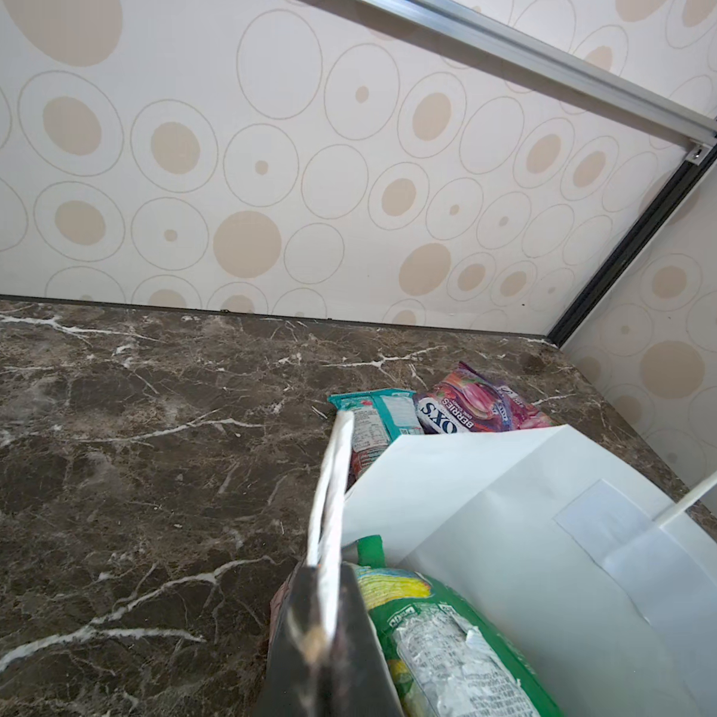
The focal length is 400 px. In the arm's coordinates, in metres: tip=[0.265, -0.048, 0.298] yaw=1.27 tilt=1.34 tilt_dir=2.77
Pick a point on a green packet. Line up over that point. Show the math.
Green packet: pixel (457, 668)
Where the gripper would land: (320, 590)
Gap right in the image ≈ 0.099 m
Gap up in the image ≈ 0.016 m (measured in the arm's xy plane; from this camera angle, the point appears below the landing spot)
Image right, in the arm's axes = (cos(yaw), sin(yaw)) = (cos(1.27), sin(1.27)) = (0.296, 0.955)
Image up, in the arm's axes = (-sin(yaw), cos(yaw)) = (-0.955, 0.296)
Move = gap right * image right + gap up * image up = 0.099 * (0.296, 0.955) + 0.016 * (-0.955, 0.296) = (0.014, 0.099) m
Goal = tip + move = (0.265, -0.048) + (0.014, 0.099) = (0.279, 0.051) m
Length of the move = sqrt(0.014^2 + 0.099^2) = 0.100 m
Lined up already (within 0.02 m)? 0.100 >= 0.02, so no
